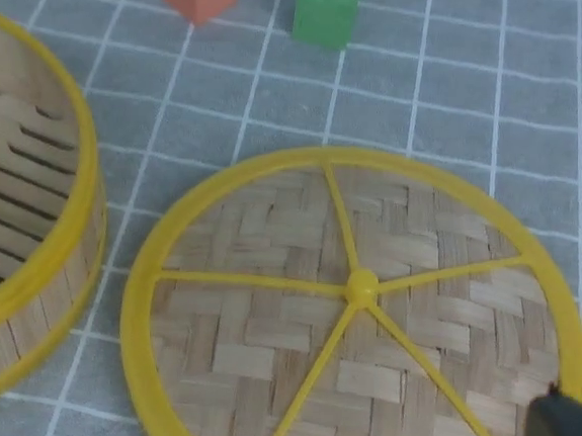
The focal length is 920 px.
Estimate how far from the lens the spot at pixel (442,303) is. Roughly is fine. Looks like 428 millimetres.
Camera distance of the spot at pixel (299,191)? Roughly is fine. That's 469 millimetres.
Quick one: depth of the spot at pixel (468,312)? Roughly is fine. 429 millimetres from the camera.
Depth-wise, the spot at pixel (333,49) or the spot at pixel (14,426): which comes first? Closer: the spot at pixel (14,426)
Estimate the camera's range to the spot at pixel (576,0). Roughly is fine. Roughly 600 millimetres.
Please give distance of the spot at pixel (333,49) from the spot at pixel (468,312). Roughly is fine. I'd say 203 millimetres.
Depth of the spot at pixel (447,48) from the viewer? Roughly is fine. I'd say 568 millimetres.
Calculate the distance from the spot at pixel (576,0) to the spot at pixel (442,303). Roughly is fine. About 270 millimetres.
